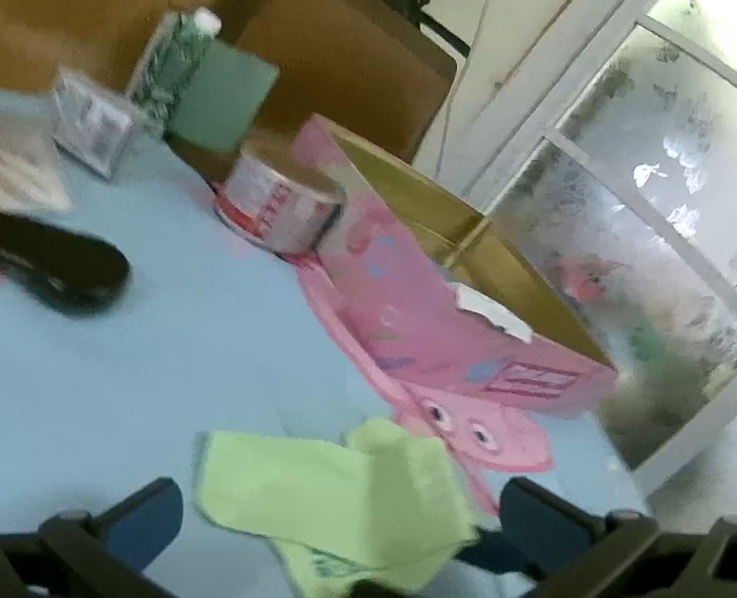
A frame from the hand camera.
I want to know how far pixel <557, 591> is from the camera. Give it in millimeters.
~63 mm

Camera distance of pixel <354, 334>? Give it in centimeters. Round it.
~31 cm

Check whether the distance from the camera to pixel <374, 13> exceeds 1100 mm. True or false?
false

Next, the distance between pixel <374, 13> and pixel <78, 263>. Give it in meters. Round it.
~0.47 m

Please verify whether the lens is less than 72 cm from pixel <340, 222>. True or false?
true

